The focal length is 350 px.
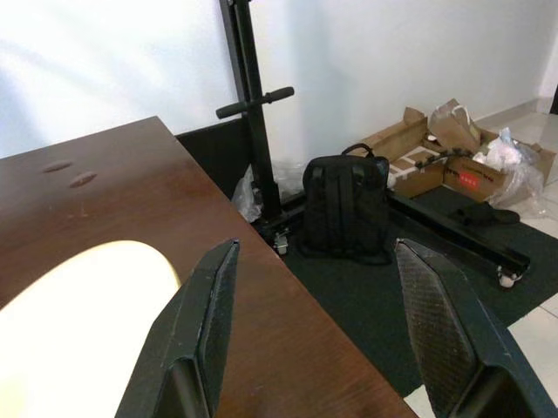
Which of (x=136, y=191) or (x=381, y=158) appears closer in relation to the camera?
(x=136, y=191)

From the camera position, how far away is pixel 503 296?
94.4 centimetres

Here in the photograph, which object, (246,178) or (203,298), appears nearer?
(203,298)

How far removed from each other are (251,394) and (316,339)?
46 millimetres

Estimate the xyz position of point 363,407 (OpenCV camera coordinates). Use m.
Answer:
(0.039, 0.096, 0.164)

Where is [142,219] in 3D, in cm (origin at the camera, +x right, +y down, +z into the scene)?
(-13.2, 1.6, 33.7)

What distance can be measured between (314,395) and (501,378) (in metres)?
0.12

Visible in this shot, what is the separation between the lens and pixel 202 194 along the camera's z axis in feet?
1.20

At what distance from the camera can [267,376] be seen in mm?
183

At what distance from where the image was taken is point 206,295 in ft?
0.26

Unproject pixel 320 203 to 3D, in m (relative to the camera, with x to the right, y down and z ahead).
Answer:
(0.127, 0.001, 1.104)

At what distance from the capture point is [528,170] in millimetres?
1183

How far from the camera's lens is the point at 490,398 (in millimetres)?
67

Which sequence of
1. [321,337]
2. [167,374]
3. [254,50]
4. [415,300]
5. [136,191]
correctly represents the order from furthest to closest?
1. [254,50]
2. [136,191]
3. [321,337]
4. [415,300]
5. [167,374]

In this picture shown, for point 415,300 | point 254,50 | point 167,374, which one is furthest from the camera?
point 254,50

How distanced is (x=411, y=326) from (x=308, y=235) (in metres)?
1.09

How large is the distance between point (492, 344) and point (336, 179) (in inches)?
39.12

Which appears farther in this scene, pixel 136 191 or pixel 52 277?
pixel 136 191

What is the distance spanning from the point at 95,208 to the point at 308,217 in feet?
2.75

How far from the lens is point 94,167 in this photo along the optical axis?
469 mm

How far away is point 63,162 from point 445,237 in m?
1.02

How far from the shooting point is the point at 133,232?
1.054 ft

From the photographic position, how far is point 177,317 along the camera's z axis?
0.245 feet
